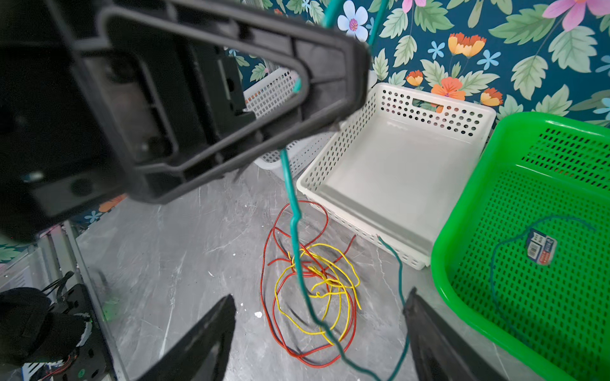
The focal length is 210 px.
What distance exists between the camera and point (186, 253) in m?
0.45

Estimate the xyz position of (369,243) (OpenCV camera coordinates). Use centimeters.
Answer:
(10.3, 10.1, 39.9)

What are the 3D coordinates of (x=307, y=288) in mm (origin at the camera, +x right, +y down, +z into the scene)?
(-13, 168, 374)

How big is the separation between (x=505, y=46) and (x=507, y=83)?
61mm

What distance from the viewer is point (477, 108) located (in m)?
0.43

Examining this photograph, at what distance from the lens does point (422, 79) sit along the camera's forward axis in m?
0.48

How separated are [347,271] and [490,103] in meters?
0.41

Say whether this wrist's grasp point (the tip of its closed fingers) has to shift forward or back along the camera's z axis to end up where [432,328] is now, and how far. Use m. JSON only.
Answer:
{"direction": "back", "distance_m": 0.022}

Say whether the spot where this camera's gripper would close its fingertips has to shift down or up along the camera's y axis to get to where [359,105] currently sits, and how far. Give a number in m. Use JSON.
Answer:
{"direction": "up", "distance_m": 0.069}

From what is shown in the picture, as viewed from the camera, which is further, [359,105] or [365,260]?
[365,260]

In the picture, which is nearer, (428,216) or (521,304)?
(521,304)

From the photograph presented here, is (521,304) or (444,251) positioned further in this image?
(521,304)

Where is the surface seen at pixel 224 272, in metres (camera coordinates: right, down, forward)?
(-0.175, 0.158, 0.415)

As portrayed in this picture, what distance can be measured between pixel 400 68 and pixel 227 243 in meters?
0.53

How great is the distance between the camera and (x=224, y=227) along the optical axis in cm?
47.3

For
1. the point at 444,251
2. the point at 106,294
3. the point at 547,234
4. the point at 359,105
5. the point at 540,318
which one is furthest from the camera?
the point at 106,294

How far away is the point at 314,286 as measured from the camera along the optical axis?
37.2cm

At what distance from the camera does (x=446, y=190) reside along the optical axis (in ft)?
1.41

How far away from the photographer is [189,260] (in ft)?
1.45

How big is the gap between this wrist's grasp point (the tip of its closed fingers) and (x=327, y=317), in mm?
290

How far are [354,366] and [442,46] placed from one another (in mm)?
541

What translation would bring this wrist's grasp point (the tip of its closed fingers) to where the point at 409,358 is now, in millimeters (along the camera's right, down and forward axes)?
(131, 177, 205)

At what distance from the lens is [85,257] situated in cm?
49.0

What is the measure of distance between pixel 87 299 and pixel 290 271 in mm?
413

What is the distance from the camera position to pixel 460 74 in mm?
426

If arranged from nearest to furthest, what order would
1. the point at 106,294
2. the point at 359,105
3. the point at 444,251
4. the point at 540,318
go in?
1. the point at 359,105
2. the point at 444,251
3. the point at 540,318
4. the point at 106,294

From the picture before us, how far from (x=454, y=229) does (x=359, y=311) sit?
185 millimetres
